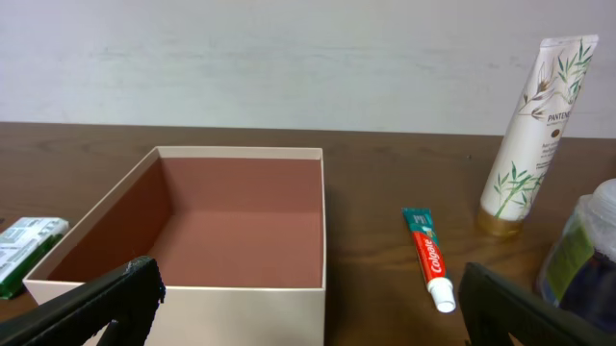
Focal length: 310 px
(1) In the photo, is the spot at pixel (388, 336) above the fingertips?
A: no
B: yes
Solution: A: no
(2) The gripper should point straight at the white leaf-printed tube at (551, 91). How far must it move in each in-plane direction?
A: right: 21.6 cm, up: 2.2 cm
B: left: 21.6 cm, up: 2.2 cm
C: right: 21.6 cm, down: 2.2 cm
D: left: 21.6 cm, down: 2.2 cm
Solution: A: right: 21.6 cm, up: 2.2 cm
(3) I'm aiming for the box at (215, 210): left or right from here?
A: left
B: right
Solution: A: left
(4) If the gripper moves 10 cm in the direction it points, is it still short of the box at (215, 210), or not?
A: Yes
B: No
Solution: A: Yes
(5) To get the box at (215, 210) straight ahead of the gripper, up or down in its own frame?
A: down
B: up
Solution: A: down
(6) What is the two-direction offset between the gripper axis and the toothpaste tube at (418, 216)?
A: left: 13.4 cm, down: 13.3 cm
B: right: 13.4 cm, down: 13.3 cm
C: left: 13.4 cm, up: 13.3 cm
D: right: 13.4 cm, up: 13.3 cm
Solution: B: right: 13.4 cm, down: 13.3 cm
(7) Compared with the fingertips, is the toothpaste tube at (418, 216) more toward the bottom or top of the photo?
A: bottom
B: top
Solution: B: top
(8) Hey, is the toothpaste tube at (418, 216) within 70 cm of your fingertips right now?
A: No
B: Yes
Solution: B: Yes
